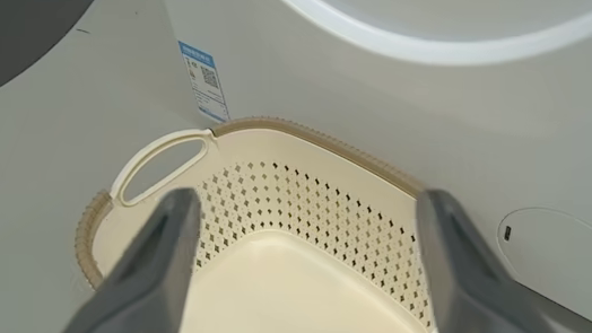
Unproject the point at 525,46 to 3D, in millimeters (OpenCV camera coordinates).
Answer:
(141, -74, 345)

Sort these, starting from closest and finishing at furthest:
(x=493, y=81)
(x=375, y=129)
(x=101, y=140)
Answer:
(x=493, y=81)
(x=375, y=129)
(x=101, y=140)

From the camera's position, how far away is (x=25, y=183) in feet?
2.130

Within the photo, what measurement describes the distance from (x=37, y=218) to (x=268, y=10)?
0.343 meters

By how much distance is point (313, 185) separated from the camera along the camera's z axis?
1.613ft

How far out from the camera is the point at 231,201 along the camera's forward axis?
1.714ft

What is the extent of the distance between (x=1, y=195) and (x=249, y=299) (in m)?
0.333

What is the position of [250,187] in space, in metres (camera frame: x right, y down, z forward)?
(-0.043, 0.020, 0.524)

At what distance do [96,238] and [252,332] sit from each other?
0.158 meters

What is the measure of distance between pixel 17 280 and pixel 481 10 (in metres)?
0.481

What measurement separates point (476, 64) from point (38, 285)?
44.1cm

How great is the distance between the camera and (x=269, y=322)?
1.585ft

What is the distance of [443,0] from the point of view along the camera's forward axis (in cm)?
37.7

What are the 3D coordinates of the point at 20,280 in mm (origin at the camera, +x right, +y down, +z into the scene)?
(-269, 112, 542)

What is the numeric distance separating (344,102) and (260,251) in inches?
6.59

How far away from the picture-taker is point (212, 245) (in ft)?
1.733

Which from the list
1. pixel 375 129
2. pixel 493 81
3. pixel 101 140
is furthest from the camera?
pixel 101 140

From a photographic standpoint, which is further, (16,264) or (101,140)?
(101,140)

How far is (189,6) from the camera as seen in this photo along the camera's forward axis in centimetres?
55.5

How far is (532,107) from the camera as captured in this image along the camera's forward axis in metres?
0.363

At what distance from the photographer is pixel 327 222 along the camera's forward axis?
0.506 meters

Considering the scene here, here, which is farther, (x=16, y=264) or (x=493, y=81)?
(x=16, y=264)
